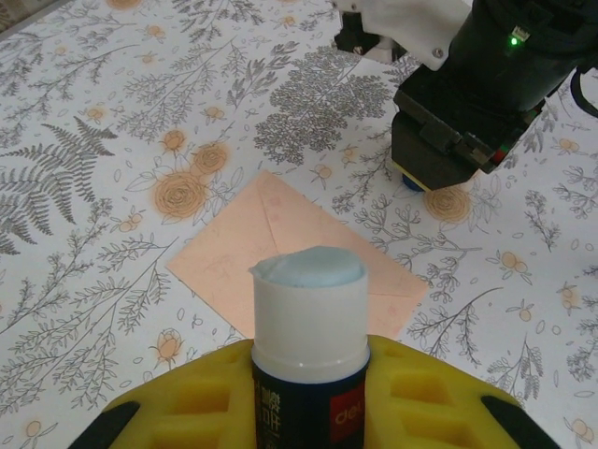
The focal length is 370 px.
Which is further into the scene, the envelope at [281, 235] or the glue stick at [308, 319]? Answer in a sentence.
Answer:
Of the envelope at [281, 235] and the glue stick at [308, 319], the camera is farther from the envelope.
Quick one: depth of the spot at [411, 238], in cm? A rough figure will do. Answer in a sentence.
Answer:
From where the picture was taken, the spot at [411, 238] is about 29 centimeters away.
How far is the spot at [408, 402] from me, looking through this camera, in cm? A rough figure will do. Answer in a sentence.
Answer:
From the lens, the spot at [408, 402] is about 6 centimeters away.
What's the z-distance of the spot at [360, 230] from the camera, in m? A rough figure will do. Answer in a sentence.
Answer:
In camera coordinates, the spot at [360, 230] has a depth of 0.29 meters.
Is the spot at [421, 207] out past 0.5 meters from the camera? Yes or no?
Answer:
No
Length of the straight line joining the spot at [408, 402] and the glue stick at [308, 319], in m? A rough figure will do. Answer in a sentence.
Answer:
As the crow flies, the spot at [408, 402] to the glue stick at [308, 319] is 0.02 meters.
